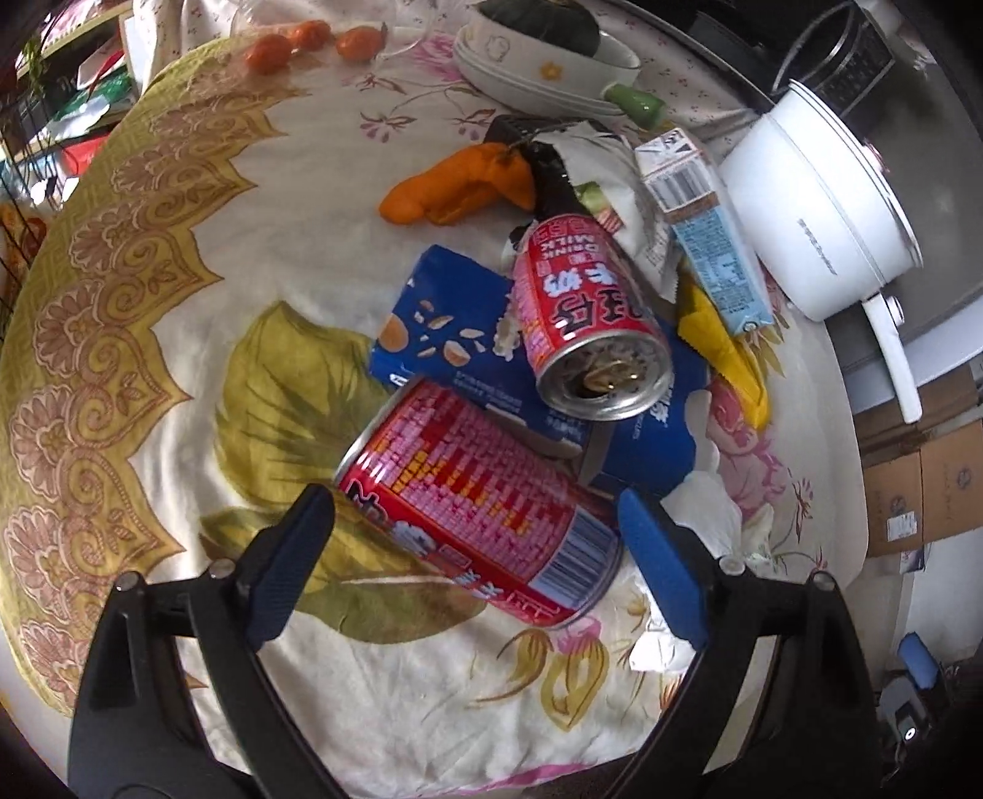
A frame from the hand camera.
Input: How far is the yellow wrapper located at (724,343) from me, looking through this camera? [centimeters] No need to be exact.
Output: 17 cm, roughly.
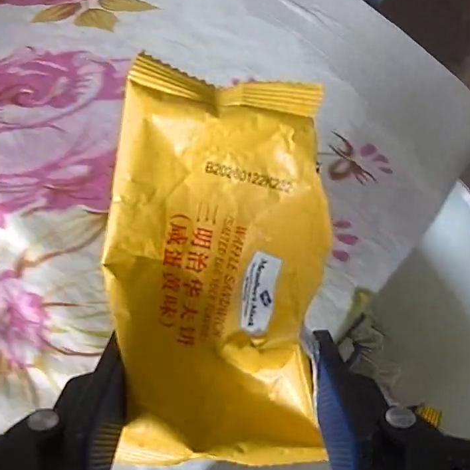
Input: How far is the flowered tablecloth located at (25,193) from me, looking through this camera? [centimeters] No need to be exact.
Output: 18 cm, roughly.
